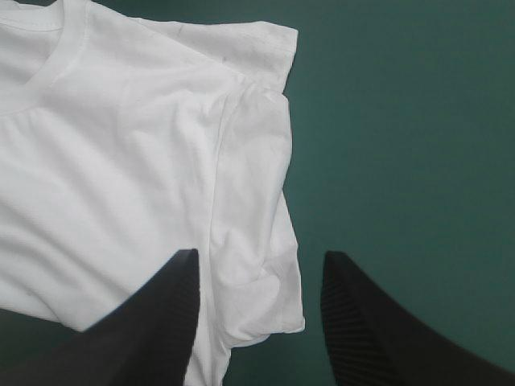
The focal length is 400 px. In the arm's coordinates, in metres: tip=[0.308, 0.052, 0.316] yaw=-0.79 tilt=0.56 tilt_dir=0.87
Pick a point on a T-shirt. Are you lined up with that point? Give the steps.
T-shirt: at (146, 130)
Where the gripper would land: (270, 261)
Error right in the picture ≈ -0.117 m
Error up in the picture ≈ 0.117 m
Picture right, in the arm's axes = (cos(yaw), sin(yaw)) = (cos(-0.79), sin(-0.79)) = (0.704, -0.710)
Picture up, in the arm's axes = (-sin(yaw), cos(yaw)) = (0.710, 0.704)
Move = error right * picture right + error up * picture up = -0.117 * (0.704, -0.710) + 0.117 * (0.710, 0.704) = (0.001, 0.165) m
New position = tip + move = (0.308, 0.052) + (0.001, 0.165) = (0.309, 0.217) m
Length of the move = sqrt(0.001^2 + 0.165^2) = 0.165 m
Lined up (within 0.02 m)? 0.165 >= 0.02, so no
